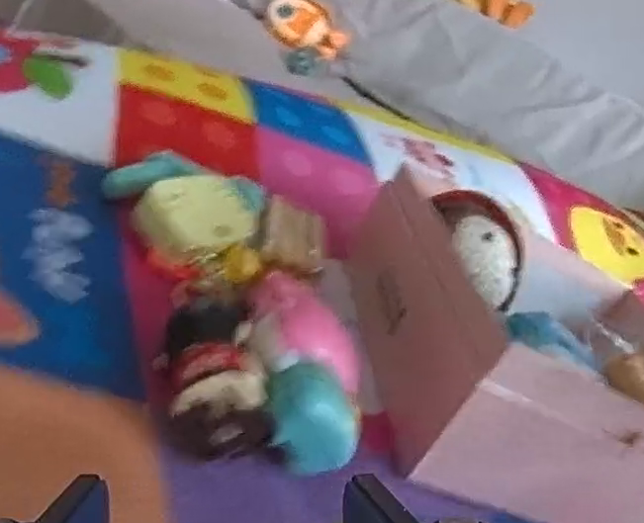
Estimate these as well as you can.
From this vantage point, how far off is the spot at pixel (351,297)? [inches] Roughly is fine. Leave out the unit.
15
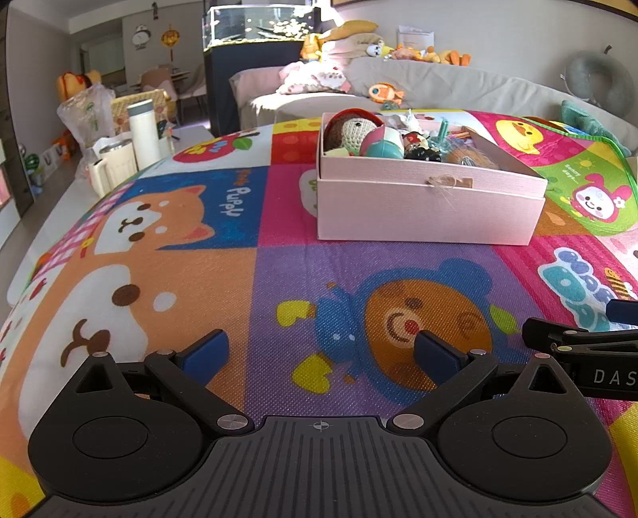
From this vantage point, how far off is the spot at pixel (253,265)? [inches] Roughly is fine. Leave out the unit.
8
